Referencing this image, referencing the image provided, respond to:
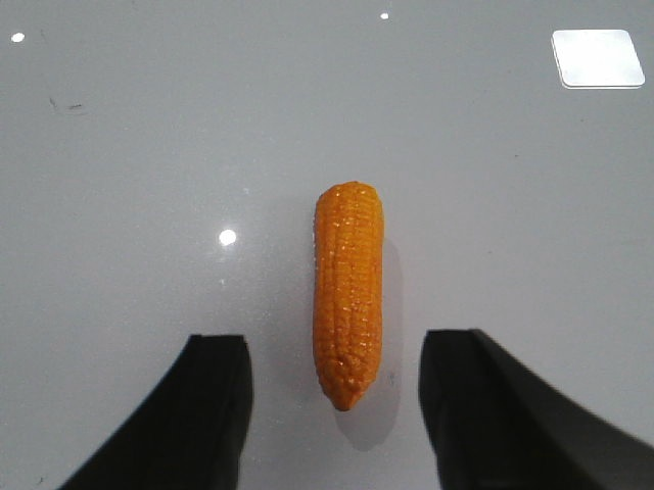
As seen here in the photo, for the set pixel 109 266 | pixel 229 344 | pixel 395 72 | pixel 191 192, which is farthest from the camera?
pixel 395 72

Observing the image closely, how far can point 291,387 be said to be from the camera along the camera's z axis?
0.294 meters

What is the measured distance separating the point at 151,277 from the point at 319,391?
5.27 inches

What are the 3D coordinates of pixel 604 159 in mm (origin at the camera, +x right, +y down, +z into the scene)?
(203, -53, 366)

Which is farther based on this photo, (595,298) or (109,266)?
(109,266)

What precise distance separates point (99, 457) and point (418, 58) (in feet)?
1.350

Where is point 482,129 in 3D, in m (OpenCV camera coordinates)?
(0.121, -0.079, 0.385)

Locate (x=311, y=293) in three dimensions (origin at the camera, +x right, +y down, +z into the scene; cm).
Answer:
(-0.8, 3.9, 32.4)

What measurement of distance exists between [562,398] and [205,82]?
15.66 inches

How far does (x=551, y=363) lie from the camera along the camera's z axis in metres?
0.295

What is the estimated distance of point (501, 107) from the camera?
1.299 ft

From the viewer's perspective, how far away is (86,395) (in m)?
0.297

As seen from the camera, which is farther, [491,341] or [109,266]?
[109,266]

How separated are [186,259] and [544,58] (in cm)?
33.0

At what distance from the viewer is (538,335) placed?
0.997 feet

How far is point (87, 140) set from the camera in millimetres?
396

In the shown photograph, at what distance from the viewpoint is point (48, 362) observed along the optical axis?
1.007 feet

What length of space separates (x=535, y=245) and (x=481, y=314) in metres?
0.064

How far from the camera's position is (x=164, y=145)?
39.0cm

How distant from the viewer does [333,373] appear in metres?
0.264

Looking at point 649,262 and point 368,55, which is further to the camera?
point 368,55

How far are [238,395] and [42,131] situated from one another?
0.386 meters

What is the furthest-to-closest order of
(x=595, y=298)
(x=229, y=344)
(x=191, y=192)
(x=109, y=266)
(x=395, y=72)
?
(x=395, y=72), (x=191, y=192), (x=109, y=266), (x=595, y=298), (x=229, y=344)
